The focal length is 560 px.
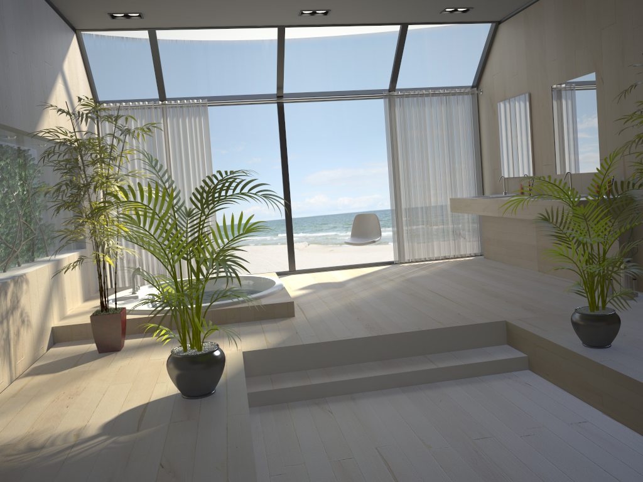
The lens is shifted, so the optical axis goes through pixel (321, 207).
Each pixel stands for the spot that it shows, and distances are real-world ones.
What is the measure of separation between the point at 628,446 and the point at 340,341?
173 centimetres

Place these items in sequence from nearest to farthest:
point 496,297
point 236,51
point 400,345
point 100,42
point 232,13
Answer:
1. point 400,345
2. point 496,297
3. point 232,13
4. point 100,42
5. point 236,51

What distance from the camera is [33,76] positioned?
4162 millimetres

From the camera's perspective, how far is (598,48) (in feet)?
15.5

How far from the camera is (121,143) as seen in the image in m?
6.18

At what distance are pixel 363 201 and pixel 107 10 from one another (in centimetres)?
1250

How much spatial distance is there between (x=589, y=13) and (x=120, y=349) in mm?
4659

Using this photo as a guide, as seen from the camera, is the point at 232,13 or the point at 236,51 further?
the point at 236,51

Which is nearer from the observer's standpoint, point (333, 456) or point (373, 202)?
point (333, 456)

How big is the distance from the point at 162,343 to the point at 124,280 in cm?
252

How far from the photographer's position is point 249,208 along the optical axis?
16751 millimetres

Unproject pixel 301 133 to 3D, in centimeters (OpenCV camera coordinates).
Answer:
(-60, -226, 1690)

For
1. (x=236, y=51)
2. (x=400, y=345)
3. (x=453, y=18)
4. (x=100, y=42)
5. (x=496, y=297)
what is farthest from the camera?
(x=236, y=51)

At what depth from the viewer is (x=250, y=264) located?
55.1 ft

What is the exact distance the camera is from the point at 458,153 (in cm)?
684

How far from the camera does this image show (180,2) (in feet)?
16.3

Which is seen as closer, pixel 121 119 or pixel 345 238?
pixel 121 119

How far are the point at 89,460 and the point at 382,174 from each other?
596 inches

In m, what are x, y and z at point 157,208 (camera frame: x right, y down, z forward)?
(-1.86, 0.00, 6.29)

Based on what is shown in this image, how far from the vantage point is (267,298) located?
4644 mm

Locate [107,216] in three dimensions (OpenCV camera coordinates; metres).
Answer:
(-1.37, 0.06, 3.56)

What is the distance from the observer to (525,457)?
253 cm

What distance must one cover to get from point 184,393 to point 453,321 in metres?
2.02
